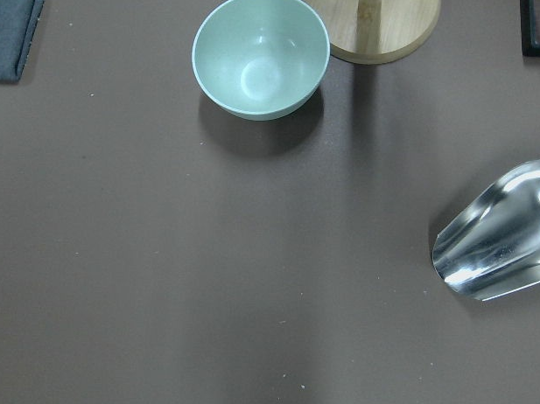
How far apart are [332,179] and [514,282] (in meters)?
0.186

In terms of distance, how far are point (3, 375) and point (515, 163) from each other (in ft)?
1.791

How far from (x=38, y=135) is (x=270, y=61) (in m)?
0.272

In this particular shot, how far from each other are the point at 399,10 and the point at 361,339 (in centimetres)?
34.6

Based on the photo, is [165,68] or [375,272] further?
[165,68]

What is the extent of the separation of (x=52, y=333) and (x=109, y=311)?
0.201ft

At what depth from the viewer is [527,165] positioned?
366 millimetres

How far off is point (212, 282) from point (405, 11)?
1.157 ft

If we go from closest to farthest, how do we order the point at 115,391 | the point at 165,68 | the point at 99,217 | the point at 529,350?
the point at 529,350 < the point at 115,391 < the point at 99,217 < the point at 165,68

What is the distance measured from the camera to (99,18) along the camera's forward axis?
1.589 ft

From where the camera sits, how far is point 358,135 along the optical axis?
41.9 cm

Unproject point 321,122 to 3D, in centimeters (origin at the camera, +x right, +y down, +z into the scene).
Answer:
(5.4, -8.4, 42.6)

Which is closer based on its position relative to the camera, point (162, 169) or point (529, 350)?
point (529, 350)

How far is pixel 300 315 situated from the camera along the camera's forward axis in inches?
15.12

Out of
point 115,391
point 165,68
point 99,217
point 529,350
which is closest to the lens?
point 529,350

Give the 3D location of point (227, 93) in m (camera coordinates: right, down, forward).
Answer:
(-0.045, -0.113, 0.421)

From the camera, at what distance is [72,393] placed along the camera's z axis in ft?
1.273

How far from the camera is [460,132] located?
409 millimetres

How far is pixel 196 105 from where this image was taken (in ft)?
1.461

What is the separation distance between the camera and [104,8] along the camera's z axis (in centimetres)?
48.7

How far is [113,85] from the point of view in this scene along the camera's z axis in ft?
1.514

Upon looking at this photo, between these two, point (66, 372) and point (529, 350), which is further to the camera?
point (66, 372)

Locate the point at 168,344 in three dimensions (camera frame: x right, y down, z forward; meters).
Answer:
(-0.098, 0.137, 0.390)
